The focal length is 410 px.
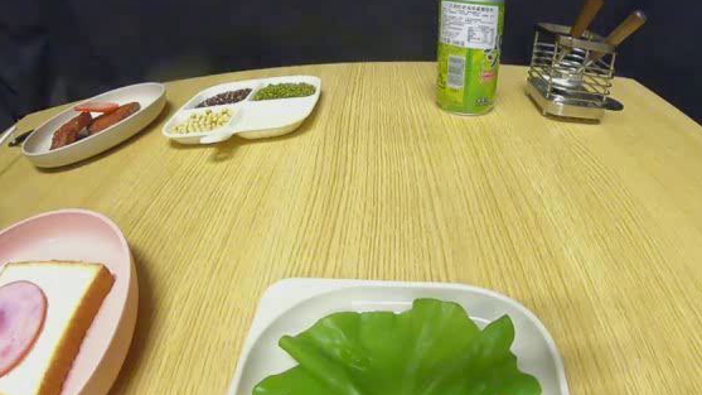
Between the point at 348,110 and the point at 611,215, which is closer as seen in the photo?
the point at 611,215

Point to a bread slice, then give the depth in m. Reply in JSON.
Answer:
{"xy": [61, 328], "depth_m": 0.169}

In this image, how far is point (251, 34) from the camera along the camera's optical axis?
0.709 metres

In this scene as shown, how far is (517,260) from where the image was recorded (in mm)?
223

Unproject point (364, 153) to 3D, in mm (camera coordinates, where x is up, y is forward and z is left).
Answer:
(45, 367, -12)

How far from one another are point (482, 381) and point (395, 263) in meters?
0.106

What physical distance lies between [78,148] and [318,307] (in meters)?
0.366

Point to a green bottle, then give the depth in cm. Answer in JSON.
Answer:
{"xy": [469, 34], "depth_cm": 36.7}

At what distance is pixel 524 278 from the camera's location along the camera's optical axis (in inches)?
8.22

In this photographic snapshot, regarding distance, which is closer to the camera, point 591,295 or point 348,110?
point 591,295

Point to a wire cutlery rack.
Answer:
[572,71]

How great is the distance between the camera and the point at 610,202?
0.887ft

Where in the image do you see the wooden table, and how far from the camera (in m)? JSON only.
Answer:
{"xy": [584, 216], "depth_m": 0.257}

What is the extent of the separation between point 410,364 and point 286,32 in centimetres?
71.0

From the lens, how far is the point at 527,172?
1.047ft

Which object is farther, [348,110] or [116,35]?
[116,35]

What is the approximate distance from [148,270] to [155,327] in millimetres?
59

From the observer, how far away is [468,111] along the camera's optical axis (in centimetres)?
42.6

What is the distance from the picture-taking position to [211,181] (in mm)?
345

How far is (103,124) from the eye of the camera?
18.29 inches

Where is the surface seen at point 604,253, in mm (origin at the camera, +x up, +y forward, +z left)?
(-36, 219, -156)

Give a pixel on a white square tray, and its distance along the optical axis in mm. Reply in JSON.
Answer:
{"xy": [318, 304], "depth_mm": 204}
